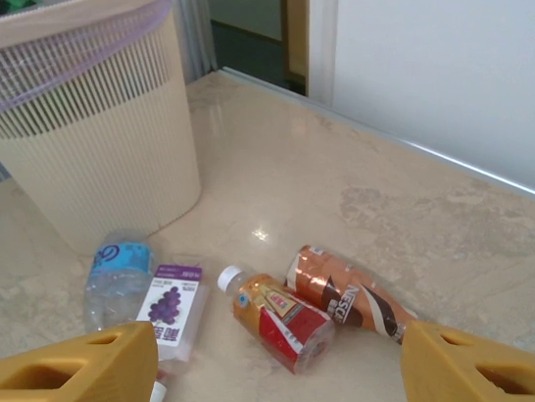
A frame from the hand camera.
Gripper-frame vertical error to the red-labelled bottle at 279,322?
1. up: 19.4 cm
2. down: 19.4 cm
2
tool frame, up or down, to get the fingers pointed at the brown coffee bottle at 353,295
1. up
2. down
2
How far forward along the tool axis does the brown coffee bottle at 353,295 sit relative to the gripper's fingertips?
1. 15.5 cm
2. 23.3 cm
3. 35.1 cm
2
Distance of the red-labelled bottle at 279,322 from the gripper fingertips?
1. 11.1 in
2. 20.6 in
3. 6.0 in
1
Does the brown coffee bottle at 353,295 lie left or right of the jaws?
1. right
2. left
1
